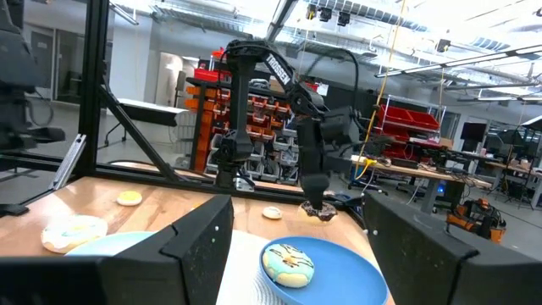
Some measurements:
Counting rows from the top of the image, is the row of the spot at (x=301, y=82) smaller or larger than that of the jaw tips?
Smaller
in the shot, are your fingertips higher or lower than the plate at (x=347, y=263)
Higher
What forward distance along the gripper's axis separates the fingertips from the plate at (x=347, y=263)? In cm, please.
~28.2 centimetres
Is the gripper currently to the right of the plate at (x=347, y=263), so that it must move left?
No
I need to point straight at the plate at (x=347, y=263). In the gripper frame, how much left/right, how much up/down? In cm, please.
12.1 centimetres to the right / 28.8 centimetres down
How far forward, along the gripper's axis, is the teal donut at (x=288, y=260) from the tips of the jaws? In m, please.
~0.233 metres
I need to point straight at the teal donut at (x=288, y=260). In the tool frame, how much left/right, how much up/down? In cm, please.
1.4 centimetres to the right / 23.8 centimetres down
